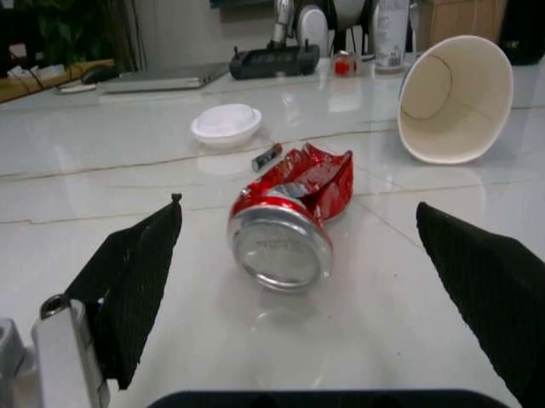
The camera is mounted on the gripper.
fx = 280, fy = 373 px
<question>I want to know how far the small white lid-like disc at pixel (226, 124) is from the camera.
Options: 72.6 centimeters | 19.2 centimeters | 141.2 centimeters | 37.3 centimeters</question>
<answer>37.3 centimeters</answer>
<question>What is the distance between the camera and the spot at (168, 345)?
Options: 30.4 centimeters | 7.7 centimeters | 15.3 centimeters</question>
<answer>15.3 centimeters</answer>
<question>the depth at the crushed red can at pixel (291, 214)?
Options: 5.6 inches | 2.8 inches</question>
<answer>5.6 inches</answer>
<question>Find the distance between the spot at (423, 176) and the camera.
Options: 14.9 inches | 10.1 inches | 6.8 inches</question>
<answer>10.1 inches</answer>
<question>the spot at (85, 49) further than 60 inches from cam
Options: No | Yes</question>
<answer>Yes</answer>
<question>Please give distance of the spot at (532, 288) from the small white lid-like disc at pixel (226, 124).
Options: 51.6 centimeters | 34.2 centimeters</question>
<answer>34.2 centimeters</answer>
